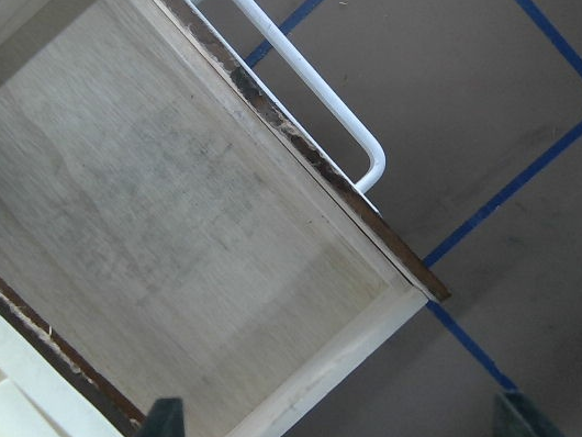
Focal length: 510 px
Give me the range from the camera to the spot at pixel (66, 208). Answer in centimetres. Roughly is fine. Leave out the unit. 35
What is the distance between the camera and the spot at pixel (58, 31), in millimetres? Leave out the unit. 338
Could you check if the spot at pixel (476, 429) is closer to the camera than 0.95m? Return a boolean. true
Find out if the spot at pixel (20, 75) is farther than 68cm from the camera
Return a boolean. false
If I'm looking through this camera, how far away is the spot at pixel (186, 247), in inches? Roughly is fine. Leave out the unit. 14
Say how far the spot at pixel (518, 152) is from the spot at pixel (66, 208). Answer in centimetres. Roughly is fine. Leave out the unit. 37
